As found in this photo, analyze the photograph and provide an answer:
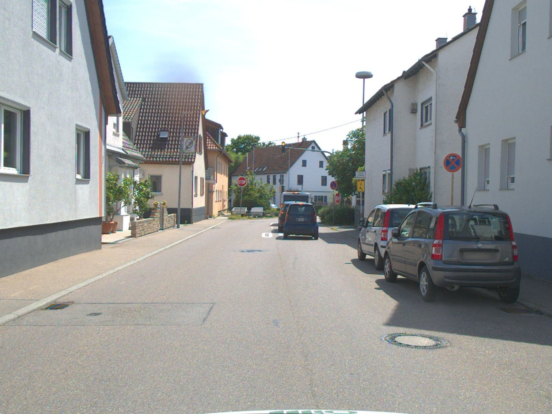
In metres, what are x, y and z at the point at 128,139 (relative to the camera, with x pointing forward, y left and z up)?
(31.39, 8.28, 3.60)

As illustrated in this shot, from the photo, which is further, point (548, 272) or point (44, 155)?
point (44, 155)

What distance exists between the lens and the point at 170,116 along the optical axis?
39.1 metres

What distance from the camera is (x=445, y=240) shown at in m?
8.85

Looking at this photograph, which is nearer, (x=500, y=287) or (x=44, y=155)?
(x=500, y=287)

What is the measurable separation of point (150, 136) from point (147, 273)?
2706cm

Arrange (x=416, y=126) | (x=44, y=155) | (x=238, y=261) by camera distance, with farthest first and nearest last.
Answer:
1. (x=416, y=126)
2. (x=238, y=261)
3. (x=44, y=155)

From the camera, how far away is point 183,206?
37.0 metres

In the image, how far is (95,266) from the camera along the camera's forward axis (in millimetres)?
12901

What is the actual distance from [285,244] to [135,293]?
11.5 metres

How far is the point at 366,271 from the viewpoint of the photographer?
42.1 ft

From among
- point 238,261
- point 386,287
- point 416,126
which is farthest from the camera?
point 416,126

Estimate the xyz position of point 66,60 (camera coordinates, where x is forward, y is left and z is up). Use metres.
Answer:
(13.41, 5.02, 3.35)

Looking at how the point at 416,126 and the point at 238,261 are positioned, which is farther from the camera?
the point at 416,126

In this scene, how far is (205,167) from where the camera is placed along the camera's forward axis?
44.6 meters

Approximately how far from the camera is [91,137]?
15.5 m

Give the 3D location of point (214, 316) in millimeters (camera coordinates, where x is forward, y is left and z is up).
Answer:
(7549, 835, -1407)

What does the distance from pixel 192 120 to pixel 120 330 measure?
33.3 m

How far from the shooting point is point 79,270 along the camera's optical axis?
1194cm

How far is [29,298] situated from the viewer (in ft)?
28.4

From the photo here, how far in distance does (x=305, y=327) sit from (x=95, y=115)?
1118 cm

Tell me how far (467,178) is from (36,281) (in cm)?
1159

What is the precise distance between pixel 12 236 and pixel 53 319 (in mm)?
4208
